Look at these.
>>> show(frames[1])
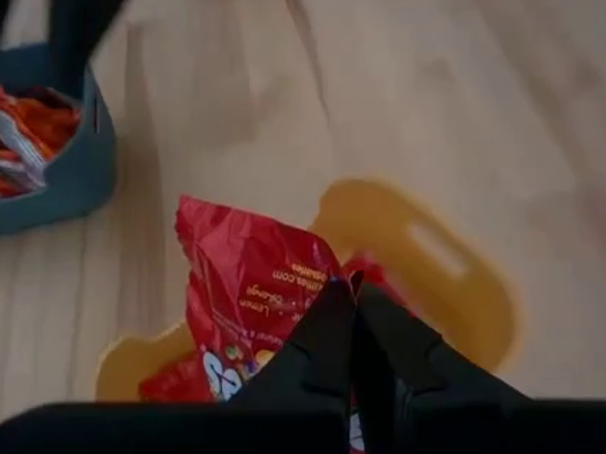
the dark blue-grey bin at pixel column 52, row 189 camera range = 251 mm
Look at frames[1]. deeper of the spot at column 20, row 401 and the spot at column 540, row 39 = the spot at column 540, row 39
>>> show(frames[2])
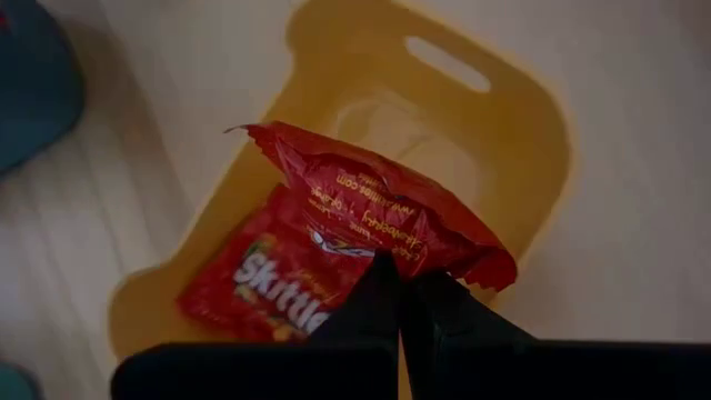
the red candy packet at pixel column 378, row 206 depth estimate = 93 mm
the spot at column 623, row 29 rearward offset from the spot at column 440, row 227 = 59 mm
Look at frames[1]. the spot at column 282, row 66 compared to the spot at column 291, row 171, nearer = the spot at column 291, row 171
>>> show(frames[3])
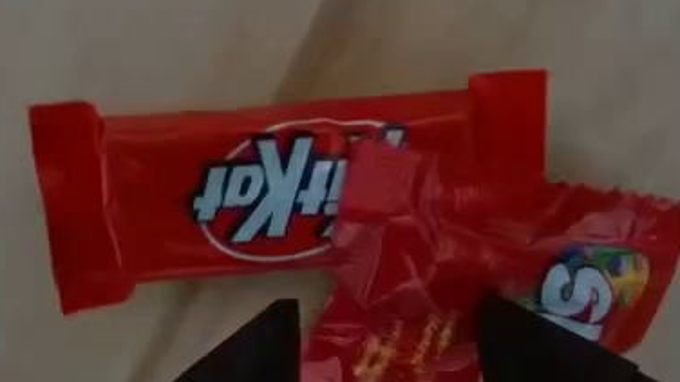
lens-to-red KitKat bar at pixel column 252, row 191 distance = 102 mm
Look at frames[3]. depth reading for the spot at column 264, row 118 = 102 mm
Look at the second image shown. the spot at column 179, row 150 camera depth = 188 mm
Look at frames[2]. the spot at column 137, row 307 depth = 133 mm
